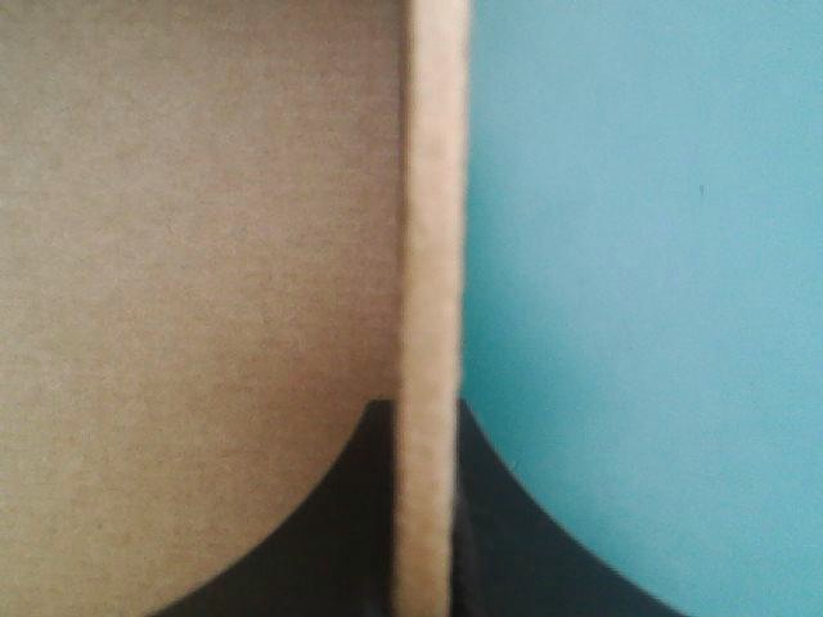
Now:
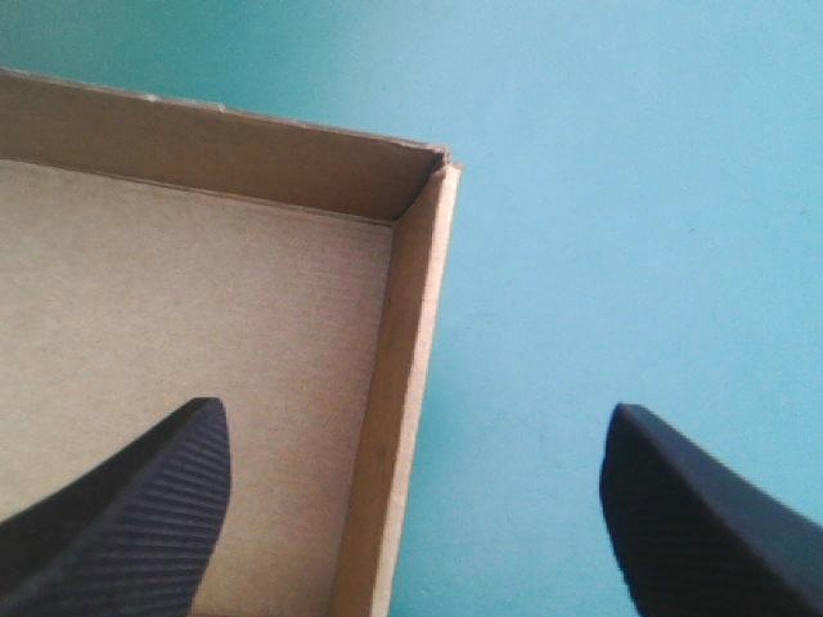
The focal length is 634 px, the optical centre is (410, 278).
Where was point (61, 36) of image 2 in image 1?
out of view
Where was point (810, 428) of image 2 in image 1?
[800, 453]
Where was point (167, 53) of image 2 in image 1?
out of view
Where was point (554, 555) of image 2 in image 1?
hidden
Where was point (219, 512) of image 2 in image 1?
on the gripper
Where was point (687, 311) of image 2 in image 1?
[660, 293]
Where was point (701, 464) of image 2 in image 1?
on the gripper
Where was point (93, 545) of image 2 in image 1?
on the gripper
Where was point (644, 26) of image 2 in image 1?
out of view
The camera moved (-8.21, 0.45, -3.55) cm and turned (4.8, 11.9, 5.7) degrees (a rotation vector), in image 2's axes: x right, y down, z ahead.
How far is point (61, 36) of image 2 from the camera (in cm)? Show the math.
In image 1: out of view, so can't triangulate
Depth by eye ≈ 28.0 cm
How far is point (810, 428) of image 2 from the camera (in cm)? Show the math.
In image 1: (800, 453)
Lens distortion: small
With the camera's turn undone = (800, 453) rotated by (-4.8, -11.9, -5.7) degrees = (660, 460)
Parallax in x = 660 - 810 = -150 px
Pixels from centre = 660 - 410 = 250 px
Depth = (focal length · move right - pixels from centre · move ahead) / parallax = (634 · (-8.21) - 250 · (-3.55)) / (-150) = (-5205.14 - (-887.5)) / (-150) = -4317.64 / (-150) = 28.8 cm
